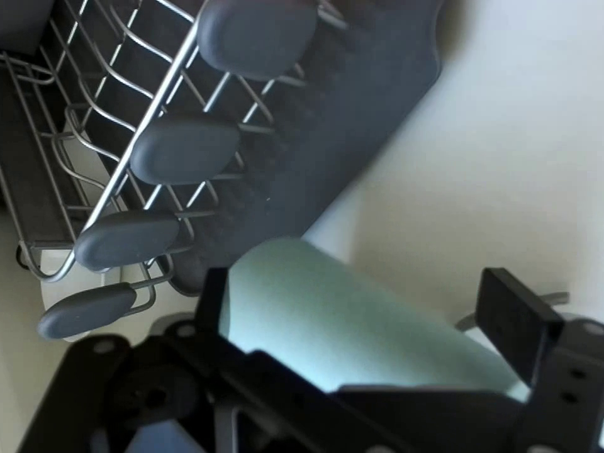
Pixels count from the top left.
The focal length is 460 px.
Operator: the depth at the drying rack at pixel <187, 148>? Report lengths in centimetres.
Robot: About 20.6 centimetres.
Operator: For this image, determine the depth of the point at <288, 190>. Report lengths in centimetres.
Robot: About 28.1 centimetres.
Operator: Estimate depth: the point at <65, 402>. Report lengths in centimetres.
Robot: About 8.6 centimetres.
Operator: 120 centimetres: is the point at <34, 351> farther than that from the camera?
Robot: No.
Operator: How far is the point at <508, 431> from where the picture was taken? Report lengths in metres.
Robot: About 0.081 metres.
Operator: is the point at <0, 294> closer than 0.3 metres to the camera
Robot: No.
